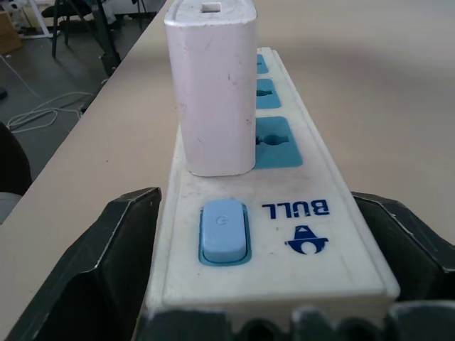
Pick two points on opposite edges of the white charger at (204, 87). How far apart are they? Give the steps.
Actual span ≈ 2.1 cm
Edges: (174, 88), (255, 87)
Span in pixels = √((255 - 174)² + (88 - 87)²) = 81 px
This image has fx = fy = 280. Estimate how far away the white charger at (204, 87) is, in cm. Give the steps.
Distance = focal length · actual span / span in pixels = 280 · 2.1 / 81 = 7.3 cm
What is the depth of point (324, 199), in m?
0.079
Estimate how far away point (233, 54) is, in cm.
6.6
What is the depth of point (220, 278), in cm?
6.3
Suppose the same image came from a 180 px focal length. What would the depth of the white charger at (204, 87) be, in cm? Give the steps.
Distance = focal length · actual span / span in pixels = 180 · 2.1 / 81 = 4.7 cm
